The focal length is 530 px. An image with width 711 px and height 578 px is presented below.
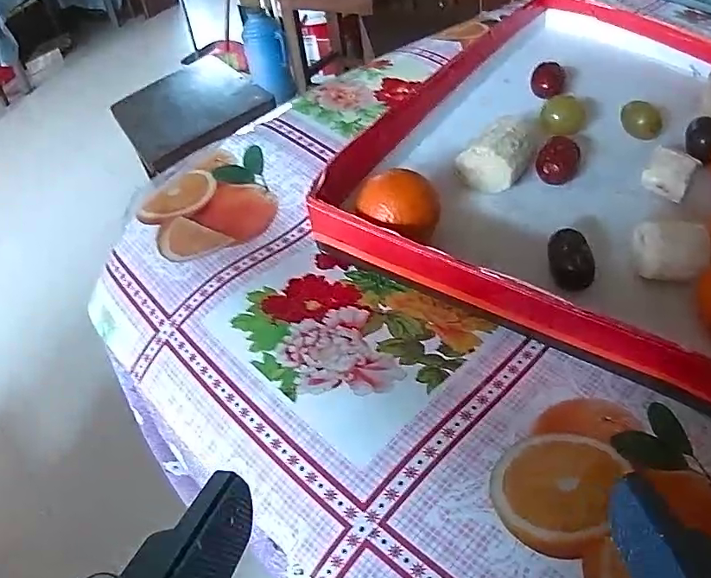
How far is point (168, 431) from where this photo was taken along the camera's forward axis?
0.215m

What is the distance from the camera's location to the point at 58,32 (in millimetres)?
3187

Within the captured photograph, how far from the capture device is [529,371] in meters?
0.187

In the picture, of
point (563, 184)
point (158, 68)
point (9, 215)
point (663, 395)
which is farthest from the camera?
point (158, 68)

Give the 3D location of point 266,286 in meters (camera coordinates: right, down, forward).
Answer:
(-0.039, -0.001, 0.228)

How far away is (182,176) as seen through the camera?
0.962ft

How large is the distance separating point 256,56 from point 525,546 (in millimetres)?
1875

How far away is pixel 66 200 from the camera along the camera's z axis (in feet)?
5.553

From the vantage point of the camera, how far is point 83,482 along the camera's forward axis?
3.156 ft

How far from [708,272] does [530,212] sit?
0.282 ft

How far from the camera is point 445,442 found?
0.168 m

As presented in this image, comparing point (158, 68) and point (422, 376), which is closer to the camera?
point (422, 376)

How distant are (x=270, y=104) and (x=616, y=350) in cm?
87.3

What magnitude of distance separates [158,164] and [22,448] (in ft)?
2.443

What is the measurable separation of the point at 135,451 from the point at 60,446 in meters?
0.218

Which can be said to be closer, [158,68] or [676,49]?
[676,49]

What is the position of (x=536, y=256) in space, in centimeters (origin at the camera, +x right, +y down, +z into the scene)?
(7.6, -1.5, 21.7)

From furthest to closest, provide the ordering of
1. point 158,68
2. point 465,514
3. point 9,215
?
point 158,68 > point 9,215 > point 465,514

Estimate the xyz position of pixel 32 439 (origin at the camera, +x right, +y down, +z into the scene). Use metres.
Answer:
(-0.775, 0.327, 1.055)

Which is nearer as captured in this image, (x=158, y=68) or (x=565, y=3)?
(x=565, y=3)

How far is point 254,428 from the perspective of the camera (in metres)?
0.187

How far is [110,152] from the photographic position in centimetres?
185.1

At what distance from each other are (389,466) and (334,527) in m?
0.027
